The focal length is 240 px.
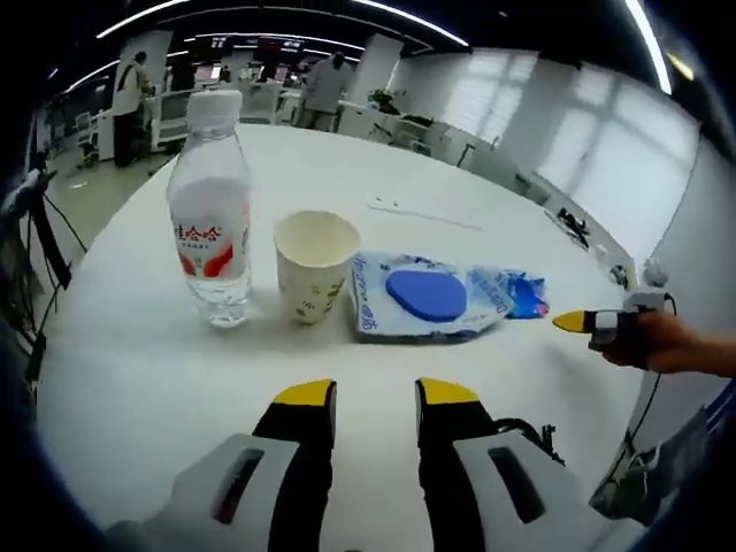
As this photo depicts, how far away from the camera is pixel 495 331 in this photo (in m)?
0.286

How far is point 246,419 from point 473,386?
8.22 inches

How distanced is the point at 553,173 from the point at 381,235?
9.353 ft

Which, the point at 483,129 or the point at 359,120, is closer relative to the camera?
the point at 359,120

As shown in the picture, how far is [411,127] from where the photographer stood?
2.905 m

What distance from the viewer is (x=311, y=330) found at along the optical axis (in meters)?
0.214

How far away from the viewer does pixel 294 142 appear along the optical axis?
626mm

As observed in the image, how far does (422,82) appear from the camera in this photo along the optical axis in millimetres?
4158

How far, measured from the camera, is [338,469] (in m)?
0.132

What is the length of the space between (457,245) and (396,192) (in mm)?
190

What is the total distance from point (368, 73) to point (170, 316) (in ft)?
19.115

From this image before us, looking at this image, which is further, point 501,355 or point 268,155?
point 268,155

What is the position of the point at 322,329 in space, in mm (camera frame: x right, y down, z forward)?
(-49, 50, 219)

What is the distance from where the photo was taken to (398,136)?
10.043 ft

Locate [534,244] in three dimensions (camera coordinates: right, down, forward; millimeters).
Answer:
(474, -92, 618)

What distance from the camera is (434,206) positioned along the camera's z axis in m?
0.530

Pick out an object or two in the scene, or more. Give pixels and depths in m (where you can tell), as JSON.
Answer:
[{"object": "red-and-white label", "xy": [213, 213], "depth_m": 0.112}, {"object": "round white table", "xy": [138, 381]}]

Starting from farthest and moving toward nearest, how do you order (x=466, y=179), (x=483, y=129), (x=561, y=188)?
1. (x=483, y=129)
2. (x=561, y=188)
3. (x=466, y=179)
